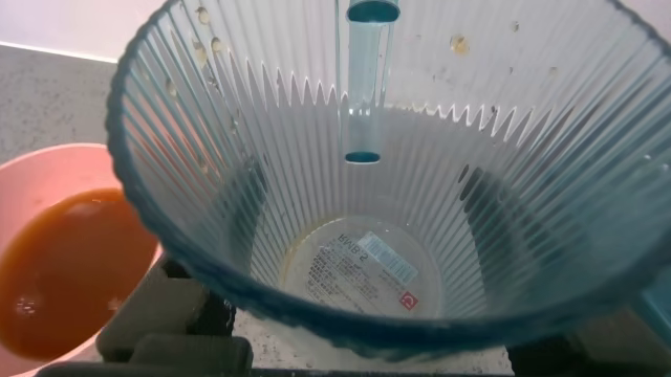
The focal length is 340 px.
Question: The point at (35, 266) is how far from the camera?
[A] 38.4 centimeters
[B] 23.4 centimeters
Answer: B

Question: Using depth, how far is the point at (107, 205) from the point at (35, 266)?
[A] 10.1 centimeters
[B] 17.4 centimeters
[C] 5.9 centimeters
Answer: C

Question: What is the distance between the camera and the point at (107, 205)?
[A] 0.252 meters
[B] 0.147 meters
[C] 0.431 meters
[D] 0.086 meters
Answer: A

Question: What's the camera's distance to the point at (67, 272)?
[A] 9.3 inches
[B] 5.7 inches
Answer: A

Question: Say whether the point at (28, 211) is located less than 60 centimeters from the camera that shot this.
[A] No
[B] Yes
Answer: B

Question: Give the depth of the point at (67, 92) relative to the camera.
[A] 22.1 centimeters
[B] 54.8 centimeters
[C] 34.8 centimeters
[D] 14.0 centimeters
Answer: C

